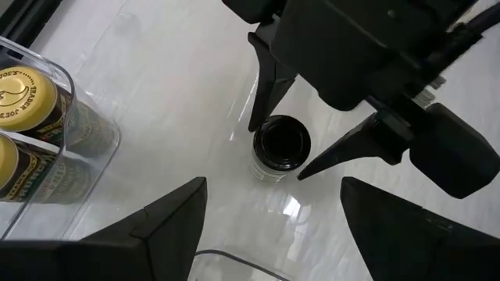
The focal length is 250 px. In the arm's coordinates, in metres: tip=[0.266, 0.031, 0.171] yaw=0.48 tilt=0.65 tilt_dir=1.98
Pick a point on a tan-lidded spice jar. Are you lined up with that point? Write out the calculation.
Tan-lidded spice jar: at (26, 161)
Going straight down, the gripper lands at: (253, 208)
Gap right in the image: about -0.177 m
Gap up in the image: about 0.029 m
Image right, in the arm's axes = (cos(yaw), sin(yaw)) = (cos(0.48), sin(0.48)) = (0.887, 0.462)
Image up, in the arm's axes = (-sin(yaw), cos(yaw)) = (-0.462, 0.887)
Move = gap right * image right + gap up * image up = -0.177 * (0.887, 0.462) + 0.029 * (-0.462, 0.887) = (-0.170, -0.056) m
Goal = tip + move = (0.266, 0.031) + (-0.170, -0.056) = (0.096, -0.025) m
Distance to move = sqrt((-0.170)^2 + (-0.056)^2) = 0.179 m
Lined up (within 0.02 m)? 0.179 >= 0.02, so no
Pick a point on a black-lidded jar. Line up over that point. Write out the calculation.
Black-lidded jar: at (282, 139)
Going straight down, the gripper lands at: (253, 208)
Gap right in the image: about 0.016 m
Gap up in the image: about 0.047 m
Image right, in the arm's axes = (cos(yaw), sin(yaw)) = (cos(0.48), sin(0.48)) = (0.887, 0.462)
Image up, in the arm's axes = (-sin(yaw), cos(yaw)) = (-0.462, 0.887)
Move = gap right * image right + gap up * image up = 0.016 * (0.887, 0.462) + 0.047 * (-0.462, 0.887) = (-0.008, 0.049) m
Goal = tip + move = (0.266, 0.031) + (-0.008, 0.049) = (0.258, 0.080) m
Distance to move = sqrt((-0.008)^2 + 0.049^2) = 0.050 m
Lined up already (within 0.02 m)? 0.050 >= 0.02, so no
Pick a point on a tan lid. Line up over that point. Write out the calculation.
Tan lid: at (28, 97)
Going straight down, the gripper lands at: (253, 208)
Gap right in the image: about -0.170 m
Gap up in the image: about 0.072 m
Image right, in the arm's axes = (cos(yaw), sin(yaw)) = (cos(0.48), sin(0.48)) = (0.887, 0.462)
Image up, in the arm's axes = (-sin(yaw), cos(yaw)) = (-0.462, 0.887)
Move = gap right * image right + gap up * image up = -0.170 * (0.887, 0.462) + 0.072 * (-0.462, 0.887) = (-0.184, -0.015) m
Goal = tip + move = (0.266, 0.031) + (-0.184, -0.015) = (0.082, 0.016) m
Distance to move = sqrt((-0.184)^2 + (-0.015)^2) = 0.185 m
Lined up already (within 0.02 m)? 0.185 >= 0.02, so no
